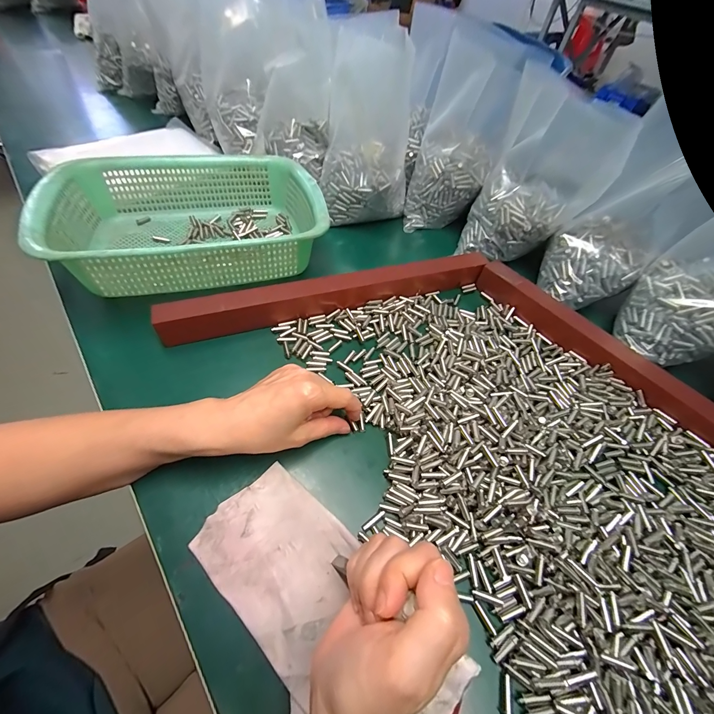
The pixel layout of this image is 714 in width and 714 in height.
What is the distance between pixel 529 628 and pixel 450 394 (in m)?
0.183

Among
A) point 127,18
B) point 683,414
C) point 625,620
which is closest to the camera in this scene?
point 625,620

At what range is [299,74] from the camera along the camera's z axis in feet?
1.396

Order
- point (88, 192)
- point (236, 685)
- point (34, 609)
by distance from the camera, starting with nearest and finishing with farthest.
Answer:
point (236, 685) → point (34, 609) → point (88, 192)

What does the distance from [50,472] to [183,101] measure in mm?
689

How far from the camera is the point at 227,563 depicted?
0.234m

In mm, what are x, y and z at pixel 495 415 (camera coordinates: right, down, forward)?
(132, 56, 309)

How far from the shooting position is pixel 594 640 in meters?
0.218

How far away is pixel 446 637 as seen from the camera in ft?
0.446

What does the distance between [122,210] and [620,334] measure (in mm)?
658

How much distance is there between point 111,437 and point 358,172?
0.421 meters

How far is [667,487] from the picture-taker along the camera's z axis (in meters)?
0.295

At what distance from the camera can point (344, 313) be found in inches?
15.34

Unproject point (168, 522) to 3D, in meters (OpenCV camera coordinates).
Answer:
(-0.145, 0.128, 0.251)

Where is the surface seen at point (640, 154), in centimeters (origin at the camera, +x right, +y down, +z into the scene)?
(30.2, -21.6, 34.7)

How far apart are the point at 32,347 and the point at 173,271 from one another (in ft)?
6.140

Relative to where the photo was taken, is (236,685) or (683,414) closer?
(236,685)

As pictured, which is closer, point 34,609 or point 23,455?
point 23,455

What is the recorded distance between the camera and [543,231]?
416mm

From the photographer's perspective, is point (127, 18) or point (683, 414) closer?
point (683, 414)

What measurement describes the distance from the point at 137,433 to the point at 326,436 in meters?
0.144

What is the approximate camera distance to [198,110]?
61.0 centimetres

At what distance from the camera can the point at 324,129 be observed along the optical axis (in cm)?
47.9
